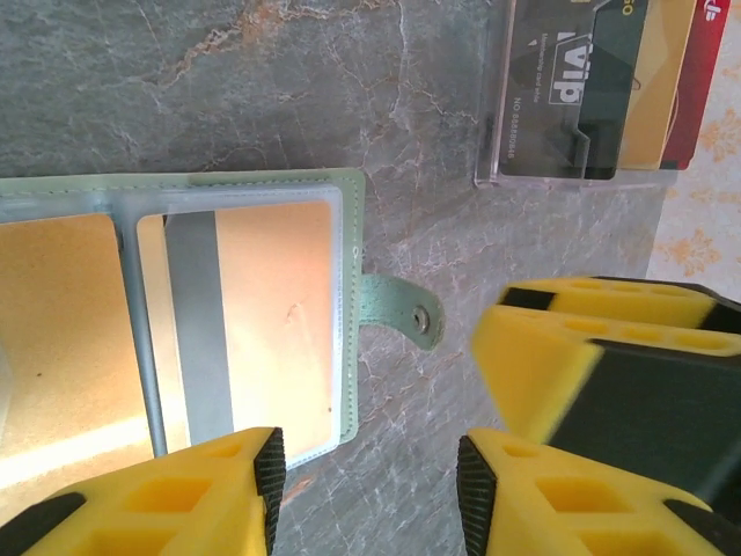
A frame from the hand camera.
If this photo were rotated 180 degrees, which side would the grey credit card seen at (574, 49) be on, right or left?
Answer:
left
Which half of a non-mirrored copy of this photo contains the grey credit card seen at (574, 49), right or left?
Answer:
right
If objects were handed over in order from the top of the image to the bottom, which of the grey credit card seen at (574, 49) or the tan credit card seen at (637, 144) would be handed over first?
Answer:
the grey credit card
